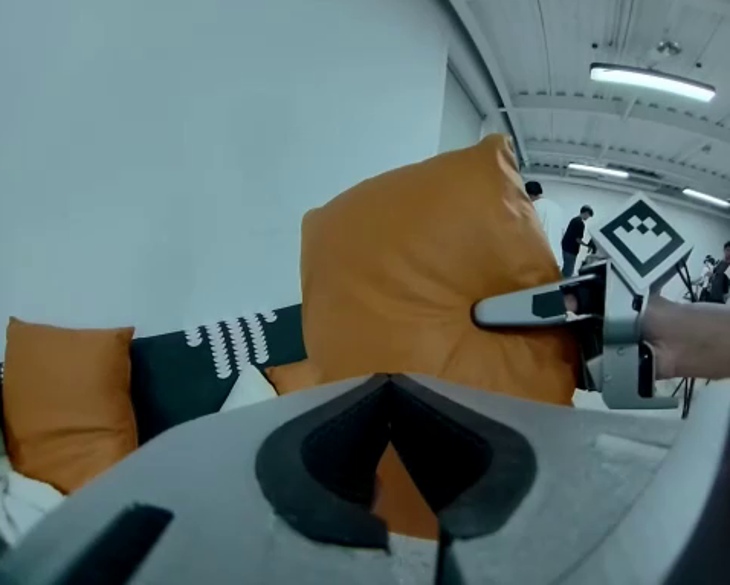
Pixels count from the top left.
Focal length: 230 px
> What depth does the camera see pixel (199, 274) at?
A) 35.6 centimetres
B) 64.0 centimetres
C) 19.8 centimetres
B)
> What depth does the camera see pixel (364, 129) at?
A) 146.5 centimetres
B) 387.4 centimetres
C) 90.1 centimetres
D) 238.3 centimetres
C)
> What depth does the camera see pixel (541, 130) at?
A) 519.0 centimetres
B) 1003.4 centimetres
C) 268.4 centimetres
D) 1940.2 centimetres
C)
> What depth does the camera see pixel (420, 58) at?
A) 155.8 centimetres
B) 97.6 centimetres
B)
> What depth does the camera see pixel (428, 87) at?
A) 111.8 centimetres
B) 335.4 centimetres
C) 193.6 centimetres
A)
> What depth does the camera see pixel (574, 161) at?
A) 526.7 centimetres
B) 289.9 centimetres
B)
